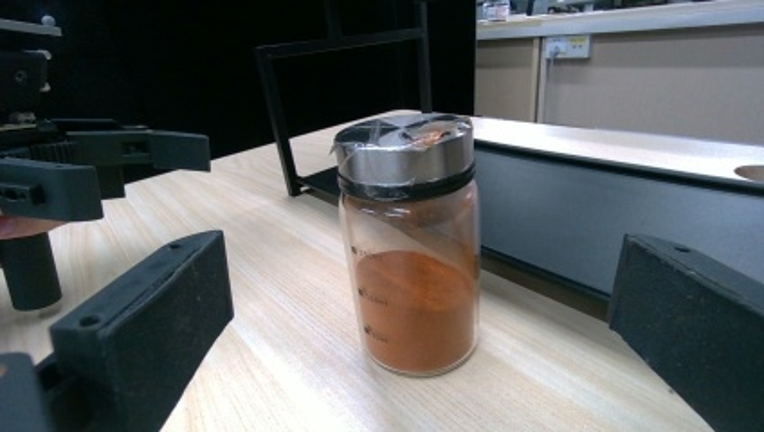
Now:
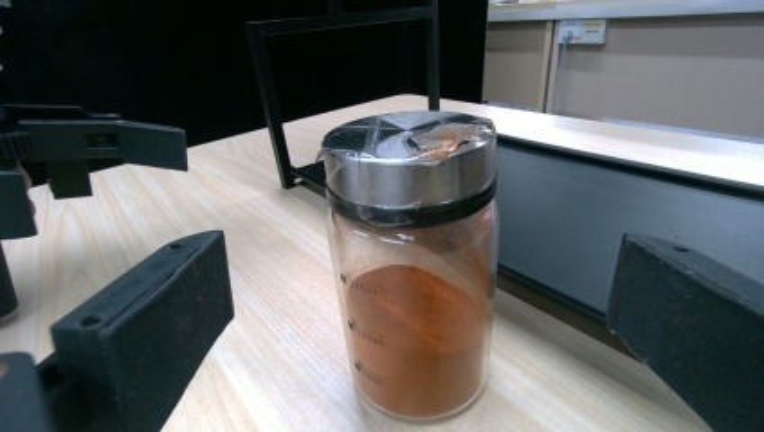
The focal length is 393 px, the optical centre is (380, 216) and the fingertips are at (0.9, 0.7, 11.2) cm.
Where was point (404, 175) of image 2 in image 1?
[401, 158]
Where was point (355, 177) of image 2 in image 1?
[363, 162]
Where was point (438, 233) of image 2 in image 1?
[429, 206]
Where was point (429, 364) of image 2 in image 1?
[427, 320]
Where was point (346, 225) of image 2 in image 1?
[355, 206]
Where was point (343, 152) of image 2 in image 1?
[352, 144]
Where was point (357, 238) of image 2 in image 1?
[365, 215]
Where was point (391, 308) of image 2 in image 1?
[394, 273]
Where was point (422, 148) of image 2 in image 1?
[414, 138]
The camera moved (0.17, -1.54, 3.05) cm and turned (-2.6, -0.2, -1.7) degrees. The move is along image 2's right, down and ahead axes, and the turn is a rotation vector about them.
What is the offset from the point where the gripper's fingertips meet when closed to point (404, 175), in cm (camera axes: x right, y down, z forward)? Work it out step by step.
Match in image 1: (401, 158)
Lens distortion: small
Corrected for the turn = (401, 158) rotated by (2.6, 0.2, 1.7) degrees = (405, 140)
Disparity in y = 140 - 175 = -35 px
Pixels from centre = 140 - 216 = -76 px
Depth = (focal length · move down - pixels from centre · move ahead) / disparity = (393 · (-1.54) - (-76) · 3.05) / (-35) = (-605.22 - (-231.8)) / (-35) = -373.42 / (-35) = 10.7 cm
Right of the camera = (x - centre x) · depth / focal length = (404 - 380) · 10.7 / 393 = 0.7 cm
Down from the camera = (y - centre y) · depth / focal length = (175 - 216) · 10.7 / 393 = -1.1 cm
Offset = (right, down, depth) - fingertips = (0.7, -1.1, 10.7) - (0.9, 0.7, 11.2) = (-0.2, -1.8, -0.5) cm
If I closed now, would that point be between the fingertips? no
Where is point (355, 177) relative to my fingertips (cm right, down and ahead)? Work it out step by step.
Match in image 1: (363, 162)
Lens distortion: small
Corrected for the turn = (363, 162) rotated by (2.6, 0.2, 1.7) degrees = (366, 143)
Disparity in y = 143 - 177 = -34 px
Pixels from centre = 143 - 216 = -73 px
Depth = (focal length · move down - pixels from centre · move ahead) / disparity = (393 · (-1.54) - (-73) · 3.05) / (-34) = (-605.22 - (-222.65)) / (-34) = -382.57 / (-34) = 11.3 cm
Right of the camera = (x - centre x) · depth / focal length = (355 - 380) · 11.3 / 393 = -0.7 cm
Down from the camera = (y - centre y) · depth / focal length = (177 - 216) · 11.3 / 393 = -1.1 cm
Offset = (right, down, depth) - fingertips = (-0.7, -1.1, 11.3) - (0.9, 0.7, 11.2) = (-1.6, -1.8, 0.1) cm
If I closed now, would that point be between the fingertips? maybe
